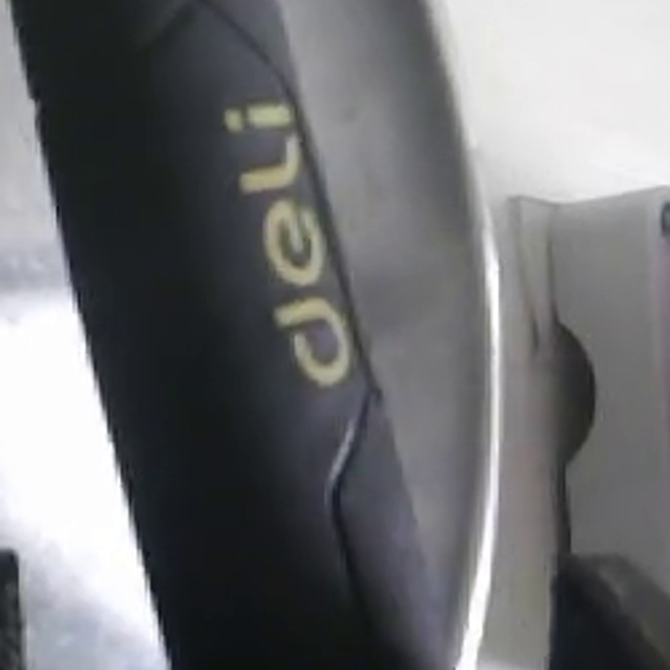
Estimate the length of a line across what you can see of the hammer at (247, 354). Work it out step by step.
Real size: about 2.0 cm
Endpoints: (103, 391), (358, 326)
Apparent size = sqrt((358 - 103)^2 + (391 - 326)^2) = 263 px
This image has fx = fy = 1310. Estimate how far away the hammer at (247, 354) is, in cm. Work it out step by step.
Distance from the camera = focal length * real size / apparent size = 1310 * 2.0 / 263 = 10.0 cm
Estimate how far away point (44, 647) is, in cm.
14.5
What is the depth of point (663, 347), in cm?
21.3
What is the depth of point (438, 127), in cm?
18.4
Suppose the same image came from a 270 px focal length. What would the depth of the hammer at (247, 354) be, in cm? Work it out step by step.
Distance from the camera = focal length * real size / apparent size = 270 * 2.0 / 263 = 2.1 cm
